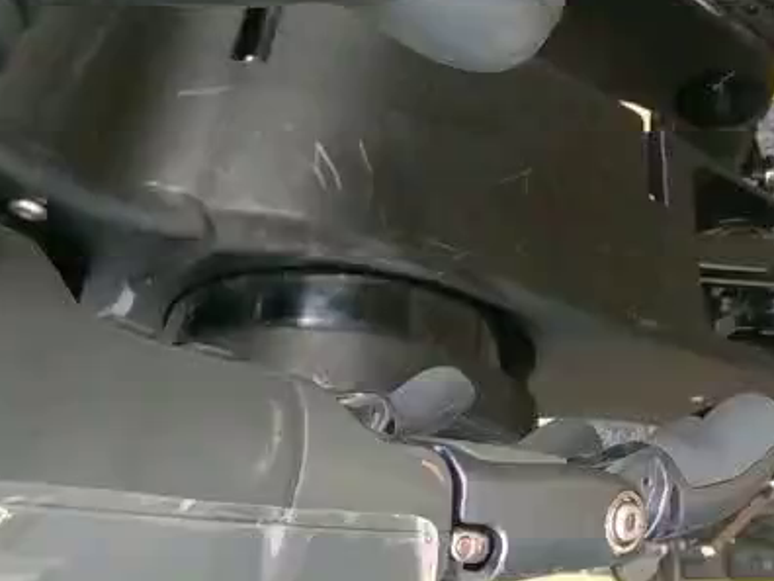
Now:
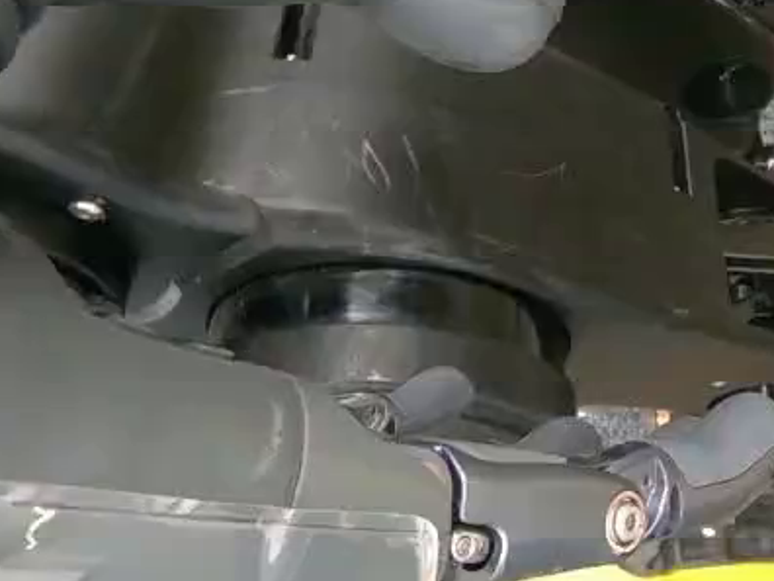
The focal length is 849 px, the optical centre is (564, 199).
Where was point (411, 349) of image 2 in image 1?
[363, 355]
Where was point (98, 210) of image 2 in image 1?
[40, 209]
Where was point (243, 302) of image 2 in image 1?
[194, 305]
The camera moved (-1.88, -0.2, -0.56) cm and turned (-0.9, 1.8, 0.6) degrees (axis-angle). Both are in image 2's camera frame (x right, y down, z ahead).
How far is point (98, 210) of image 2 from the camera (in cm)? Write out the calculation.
Same point in image 1: (40, 209)
Lens distortion: small
With the camera's turn undone = (40, 209) rotated by (0.9, -1.8, -0.6) degrees = (3, 201)
Parallax in x = 3 - 98 = -95 px
Pixels from centre = 3 - 564 = -561 px
Depth = (focal length * move right - pixels from centre * move ahead) / parallax = (849 * (-1.88) - (-561) * (-0.56)) / (-95) = (-1596.12 - 314.16) / (-95) = -1910.28 / (-95) = 20.1 cm
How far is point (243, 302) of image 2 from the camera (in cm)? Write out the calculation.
Same point in image 1: (194, 305)
Lens distortion: small
With the camera's turn undone = (194, 305) rotated by (0.9, -1.8, -0.6) degrees = (164, 297)
Parallax in x = 164 - 243 = -79 px
Pixels from centre = 164 - 564 = -400 px
Depth = (focal length * move right - pixels from centre * move ahead) / parallax = (849 * (-1.88) - (-400) * (-0.56)) / (-79) = (-1596.12 - 224) / (-79) = -1820.12 / (-79) = 23.0 cm
